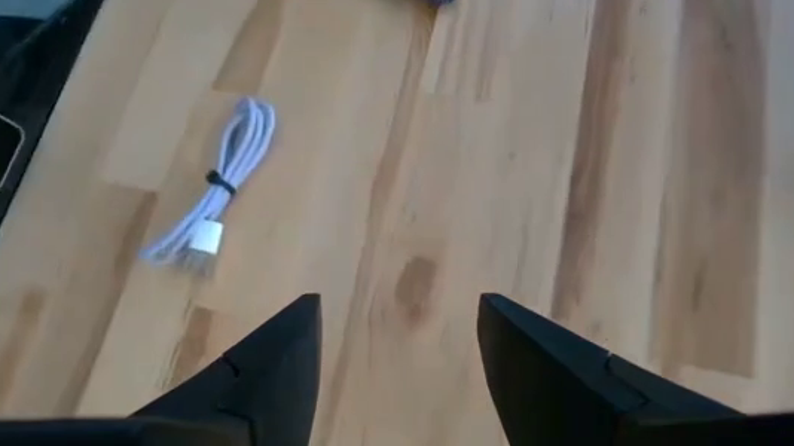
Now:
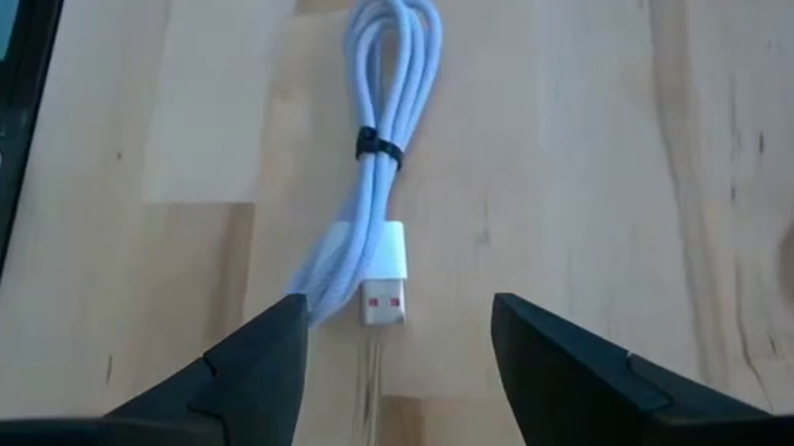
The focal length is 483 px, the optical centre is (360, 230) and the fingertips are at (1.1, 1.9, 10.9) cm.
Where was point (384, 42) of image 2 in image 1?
[243, 125]
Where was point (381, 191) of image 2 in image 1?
[213, 206]
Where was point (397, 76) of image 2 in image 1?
[241, 147]
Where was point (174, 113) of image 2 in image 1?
[130, 131]
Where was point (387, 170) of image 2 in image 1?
[220, 195]
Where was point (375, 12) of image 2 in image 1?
[244, 107]
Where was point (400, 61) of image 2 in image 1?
[244, 139]
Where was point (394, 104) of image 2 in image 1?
[235, 161]
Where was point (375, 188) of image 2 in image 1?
[208, 204]
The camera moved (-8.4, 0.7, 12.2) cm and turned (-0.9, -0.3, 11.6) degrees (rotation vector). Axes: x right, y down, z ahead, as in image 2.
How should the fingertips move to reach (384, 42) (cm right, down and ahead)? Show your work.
Match in image 1: (243, 125)
Lens distortion: small
Corrected for the turn = (243, 125) rotated by (0.9, 0.3, -11.6) degrees = (226, 143)
Parallax in x = 226 - 384 = -158 px
Pixels from centre = 226 - 360 = -134 px
Depth = (focal length * move right - pixels from centre * move ahead) / parallax = (483 * (-8.4) - (-134) * 12.2) / (-158) = (-4057.2 - (-1634.8)) / (-158) = -2422.4 / (-158) = 15.3 cm
Right of the camera = (x - centre x) * depth / focal length = (384 - 360) * 15.3 / 483 = 0.8 cm
Down from the camera = (y - centre y) * depth / focal length = (42 - 230) * 15.3 / 483 = -6.0 cm
Offset = (right, down, depth) - fingertips = (0.8, -6.0, 15.3) - (1.1, 1.9, 10.9) = (-0.3, -7.9, 4.4) cm
Between the fingers? no
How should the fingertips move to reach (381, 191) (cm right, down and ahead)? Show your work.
Match in image 1: (213, 206)
Lens distortion: small
Corrected for the turn = (213, 206) rotated by (0.9, 0.3, -11.6) degrees = (213, 228)
Parallax in x = 213 - 381 = -168 px
Pixels from centre = 213 - 360 = -147 px
Depth = (focal length * move right - pixels from centre * move ahead) / parallax = (483 * (-8.4) - (-147) * 12.2) / (-168) = (-4057.2 - (-1793.4)) / (-168) = -2263.8 / (-168) = 13.5 cm
Right of the camera = (x - centre x) * depth / focal length = (381 - 360) * 13.5 / 483 = 0.6 cm
Down from the camera = (y - centre y) * depth / focal length = (191 - 230) * 13.5 / 483 = -1.1 cm
Offset = (right, down, depth) - fingertips = (0.6, -1.1, 13.5) - (1.1, 1.9, 10.9) = (-0.5, -3.0, 2.6) cm
Between the fingers? no
